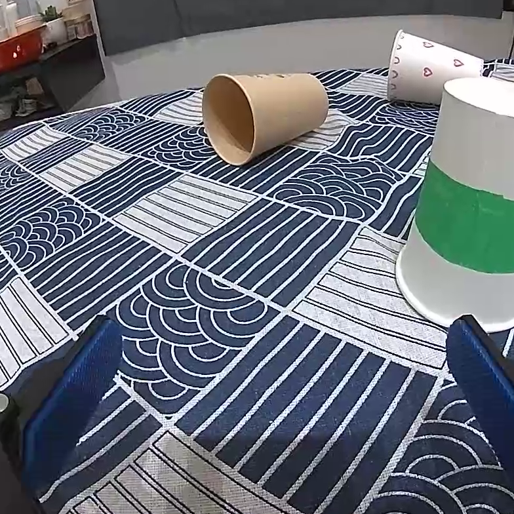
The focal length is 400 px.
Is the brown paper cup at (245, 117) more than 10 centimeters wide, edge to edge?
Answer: no
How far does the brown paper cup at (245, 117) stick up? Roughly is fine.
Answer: It's 6 centimeters tall.
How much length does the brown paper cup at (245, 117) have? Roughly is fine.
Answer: That's around 10 centimeters.
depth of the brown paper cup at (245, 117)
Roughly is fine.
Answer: Roughly 32 centimeters.
